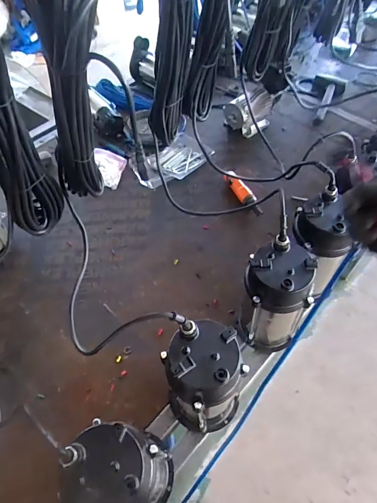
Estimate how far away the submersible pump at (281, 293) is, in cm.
70.9
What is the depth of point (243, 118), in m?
1.129
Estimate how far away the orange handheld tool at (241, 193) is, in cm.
102.1
